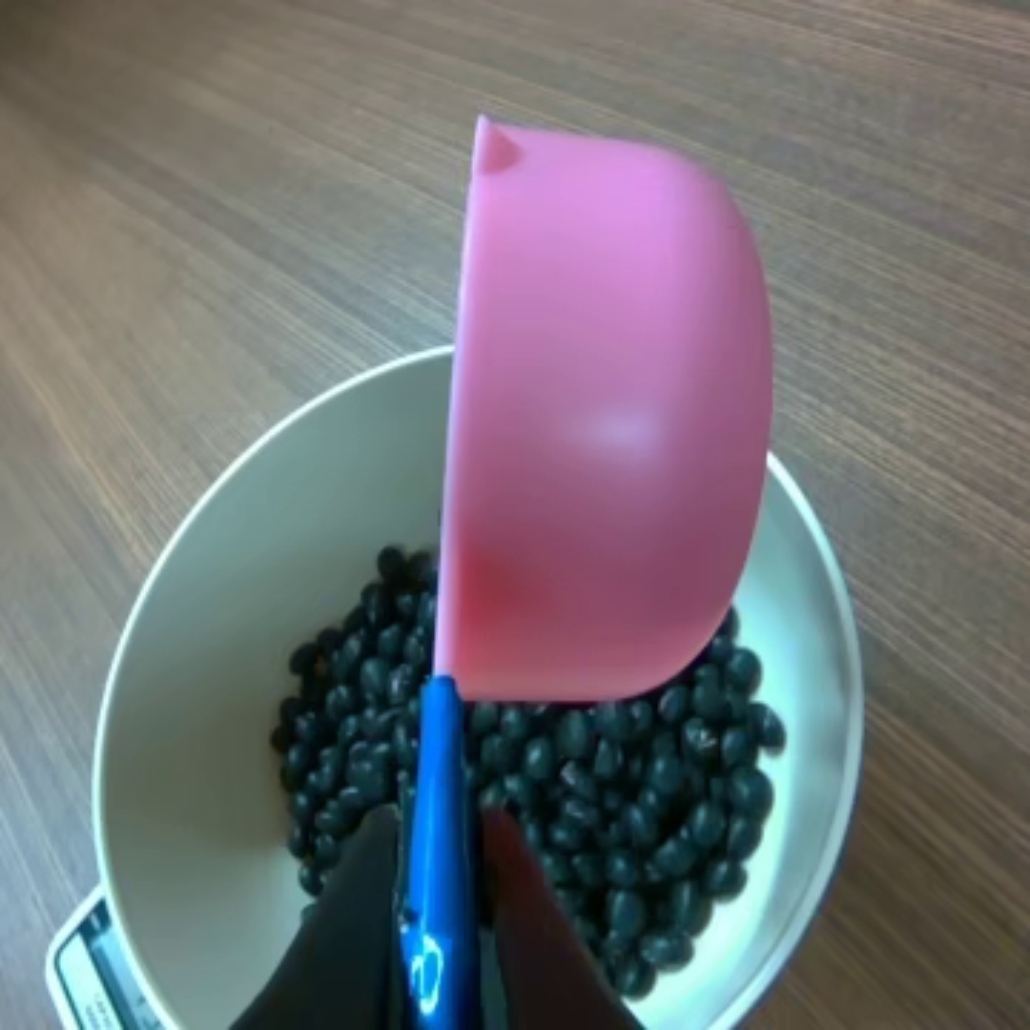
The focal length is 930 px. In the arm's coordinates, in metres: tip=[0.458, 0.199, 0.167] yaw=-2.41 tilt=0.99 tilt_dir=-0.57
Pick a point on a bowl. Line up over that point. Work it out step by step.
Bowl: at (327, 496)
Where the gripper would land: (661, 946)
Error right in the picture ≈ -0.073 m
Error up in the picture ≈ 0.111 m
Picture right, in the arm's axes = (cos(yaw), sin(yaw)) = (cos(-2.41), sin(-2.41)) = (-0.744, -0.668)
Picture up, in the arm's axes = (-sin(yaw), cos(yaw)) = (0.668, -0.744)
Move = error right · picture right + error up · picture up = -0.073 · (-0.744, -0.668) + 0.111 · (0.668, -0.744) = (0.128, -0.034) m
Goal = tip + move = (0.458, 0.199) + (0.128, -0.034) = (0.586, 0.165) m
Length of the move = √(0.128² + (-0.034)²) = 0.132 m
Lined up before the move (within 0.02 m)? 0.132 ≥ 0.02, so no
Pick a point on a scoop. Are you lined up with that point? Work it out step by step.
Scoop: at (607, 439)
Where the gripper would land: (661, 946)
Error right in the picture ≈ 0.023 m, ignoring height (the point only appears left of the landing spot because of the viewpoint)
Error up in the picture ≈ 0.039 m
Picture right, in the arm's axes = (cos(yaw), sin(yaw)) = (cos(-2.41), sin(-2.41)) = (-0.744, -0.668)
Picture up, in the arm's axes = (-sin(yaw), cos(yaw)) = (0.668, -0.744)
Move = error right · picture right + error up · picture up = 0.023 · (-0.744, -0.668) + 0.039 · (0.668, -0.744) = (0.009, -0.044) m
Goal = tip + move = (0.458, 0.199) + (0.009, -0.044) = (0.467, 0.155) m
Length of the move = √(0.009² + (-0.044)²) = 0.045 m
Lined up (within 0.02 m)? 0.045 ≥ 0.02, so no
